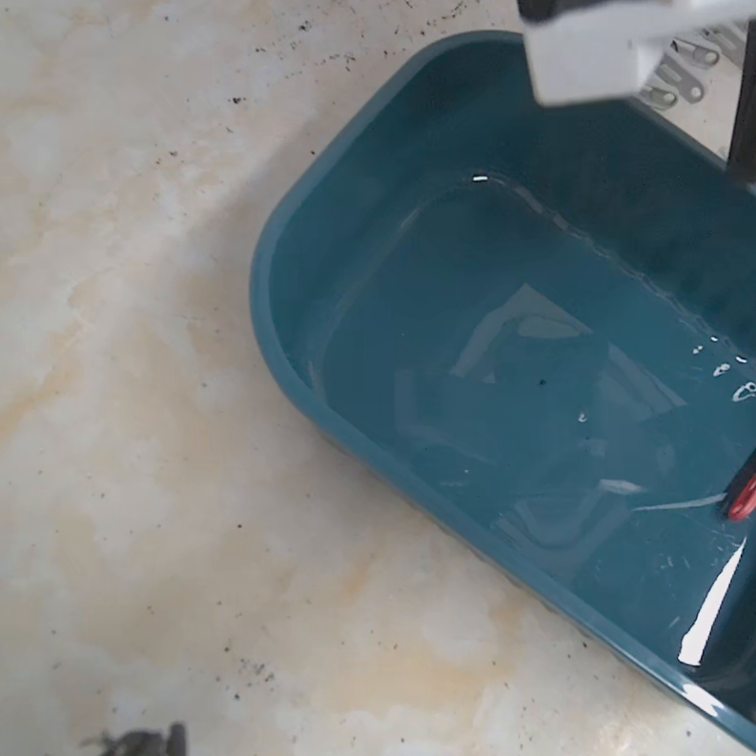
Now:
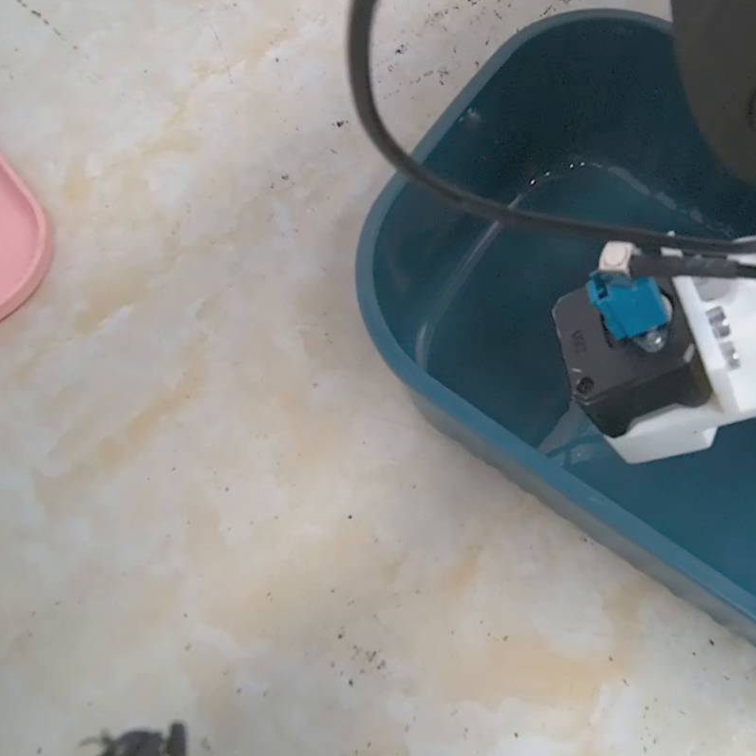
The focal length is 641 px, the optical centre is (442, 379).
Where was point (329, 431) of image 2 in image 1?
[218, 434]
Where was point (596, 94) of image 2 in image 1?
[505, 108]
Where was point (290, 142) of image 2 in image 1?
[181, 114]
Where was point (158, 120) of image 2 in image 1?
[25, 71]
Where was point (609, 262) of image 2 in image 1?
moved
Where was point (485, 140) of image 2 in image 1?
[394, 144]
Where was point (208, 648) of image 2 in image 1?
[79, 666]
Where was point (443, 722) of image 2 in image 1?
[329, 730]
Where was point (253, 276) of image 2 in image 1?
[136, 262]
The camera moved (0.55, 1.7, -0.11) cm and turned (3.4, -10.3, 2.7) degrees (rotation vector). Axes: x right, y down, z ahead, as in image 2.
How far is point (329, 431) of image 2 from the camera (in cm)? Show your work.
Same point in image 1: (218, 434)
Lens distortion: small
Corrected for the turn = (218, 434) rotated by (-3.4, 10.3, -2.7) degrees = (343, 477)
Shift in y = 477 - 431 = 46 px
Pixels from centre = 477 - 379 = 98 px
Depth = (focal length * move down - pixels from centre * move ahead) / shift = (641 * 1.7 - 98 * (-0.11)) / 46 = (1089.7 - (-10.78)) / 46 = 1100.48 / 46 = 23.9 cm
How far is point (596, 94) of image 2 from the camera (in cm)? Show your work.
Same point in image 1: (505, 108)
Lens distortion: small, but non-square pixels can throw off triangulation
Depth: about 24.8 cm
